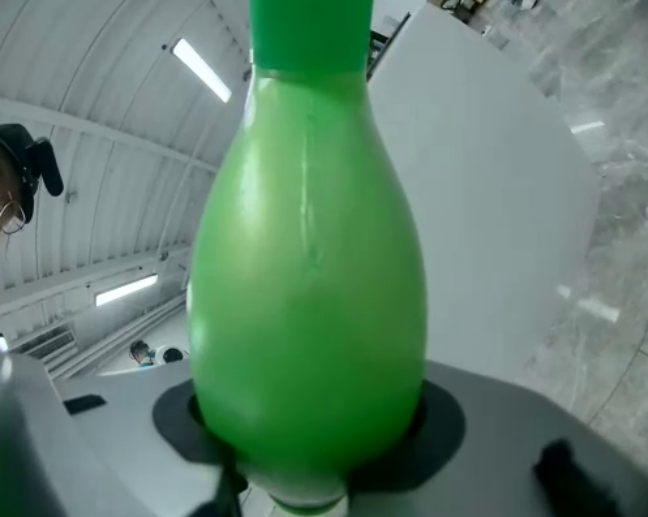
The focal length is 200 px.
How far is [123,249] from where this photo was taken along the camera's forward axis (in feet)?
6.798

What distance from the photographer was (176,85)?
1505 mm

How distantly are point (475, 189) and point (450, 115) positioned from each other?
107mm

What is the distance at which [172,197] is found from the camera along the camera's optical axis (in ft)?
8.668

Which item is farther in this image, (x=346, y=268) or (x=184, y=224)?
(x=184, y=224)

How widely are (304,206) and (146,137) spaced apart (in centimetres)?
300.9

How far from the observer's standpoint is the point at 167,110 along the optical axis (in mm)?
1637

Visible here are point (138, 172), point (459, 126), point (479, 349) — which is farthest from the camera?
point (138, 172)

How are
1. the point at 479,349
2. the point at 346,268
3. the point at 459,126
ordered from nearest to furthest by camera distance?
1. the point at 346,268
2. the point at 459,126
3. the point at 479,349

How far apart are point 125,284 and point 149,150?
188.3 cm

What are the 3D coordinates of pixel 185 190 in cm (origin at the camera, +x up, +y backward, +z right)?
(119.3, -288.1, -243.1)

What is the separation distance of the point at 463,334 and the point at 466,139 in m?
0.290

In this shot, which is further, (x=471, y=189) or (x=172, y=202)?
(x=172, y=202)

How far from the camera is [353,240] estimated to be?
5.0 cm

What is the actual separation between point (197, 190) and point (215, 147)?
2.931 ft

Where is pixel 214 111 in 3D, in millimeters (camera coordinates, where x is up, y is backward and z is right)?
(2365, -2396, -1719)

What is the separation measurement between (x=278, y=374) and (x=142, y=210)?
3.447 m

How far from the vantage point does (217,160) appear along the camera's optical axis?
3246 millimetres

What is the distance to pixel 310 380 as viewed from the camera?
48 mm

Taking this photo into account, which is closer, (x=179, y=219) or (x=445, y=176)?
(x=445, y=176)

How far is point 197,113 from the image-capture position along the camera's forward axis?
212.3 cm

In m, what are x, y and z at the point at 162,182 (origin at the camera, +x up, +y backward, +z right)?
(1.122, -2.268, -2.402)

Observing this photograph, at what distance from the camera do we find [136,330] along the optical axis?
2663 millimetres
